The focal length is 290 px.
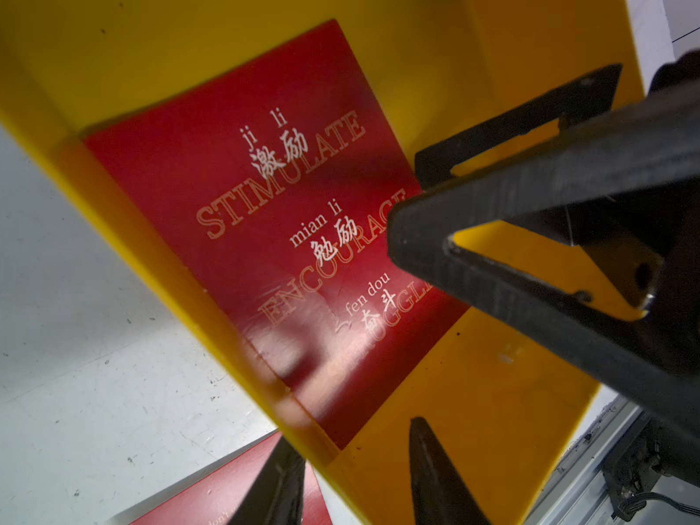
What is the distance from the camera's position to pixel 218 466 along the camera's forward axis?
6.69 inches

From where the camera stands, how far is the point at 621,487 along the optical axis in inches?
12.67

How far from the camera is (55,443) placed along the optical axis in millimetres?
142

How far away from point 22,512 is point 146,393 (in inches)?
2.55

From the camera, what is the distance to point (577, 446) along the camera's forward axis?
0.311 meters

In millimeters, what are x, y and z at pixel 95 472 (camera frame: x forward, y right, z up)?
(148, -128, -99)

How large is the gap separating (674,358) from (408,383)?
10.0cm

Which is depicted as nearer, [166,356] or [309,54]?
[309,54]

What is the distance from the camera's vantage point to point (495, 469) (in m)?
0.107

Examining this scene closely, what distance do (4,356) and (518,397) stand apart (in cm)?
23.0

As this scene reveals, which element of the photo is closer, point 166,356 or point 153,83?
point 153,83

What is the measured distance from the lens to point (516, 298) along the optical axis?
67 millimetres

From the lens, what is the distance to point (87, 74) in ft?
0.269

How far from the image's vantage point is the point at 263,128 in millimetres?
104

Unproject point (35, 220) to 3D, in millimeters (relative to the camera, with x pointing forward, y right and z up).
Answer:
(141, -150, 19)

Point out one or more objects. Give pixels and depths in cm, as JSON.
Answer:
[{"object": "red postcard", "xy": [281, 237], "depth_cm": 10.9}]

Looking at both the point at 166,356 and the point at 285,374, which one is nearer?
the point at 285,374

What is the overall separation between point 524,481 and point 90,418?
196mm
